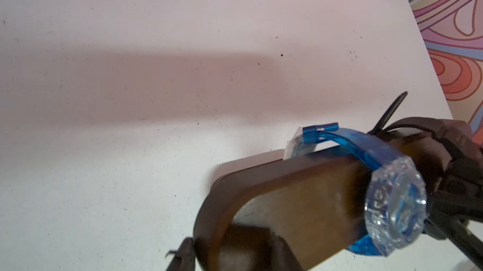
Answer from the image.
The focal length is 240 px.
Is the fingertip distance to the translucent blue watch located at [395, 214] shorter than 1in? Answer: no
